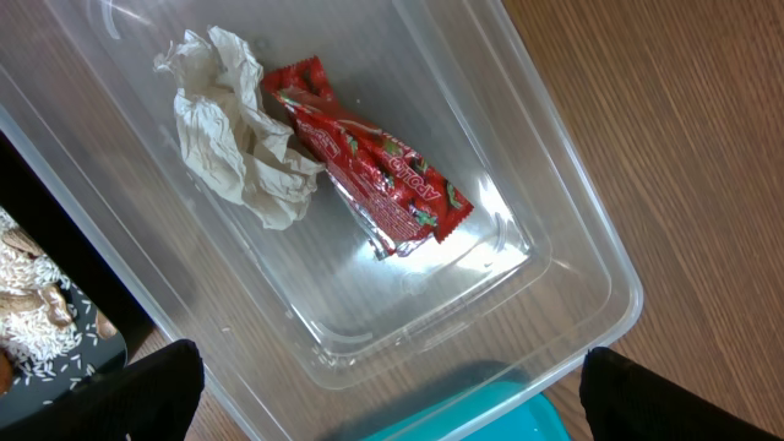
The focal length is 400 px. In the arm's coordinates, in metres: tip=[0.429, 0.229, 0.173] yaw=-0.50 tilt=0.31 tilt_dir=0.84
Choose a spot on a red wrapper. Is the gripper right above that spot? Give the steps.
Red wrapper: pixel (409, 207)
Spot straight below the gripper: (374, 237)
Gap right in the image ≈ 0.019 m
Gap up in the image ≈ 0.021 m
Image right, in the arm's axes = (cos(yaw), sin(yaw)) = (cos(-0.50), sin(-0.50)) = (0.878, -0.479)
Image up, in the arm's axes = (-sin(yaw), cos(yaw)) = (0.479, 0.878)
Move = gap right * image right + gap up * image up = 0.019 * (0.878, -0.479) + 0.021 * (0.479, 0.878) = (0.027, 0.009) m
New position = tip + move = (0.429, 0.229) + (0.027, 0.009) = (0.456, 0.238) m
Distance to move = sqrt(0.027^2 + 0.009^2) = 0.028 m
Lined up (within 0.02 m)? 0.028 >= 0.02, so no
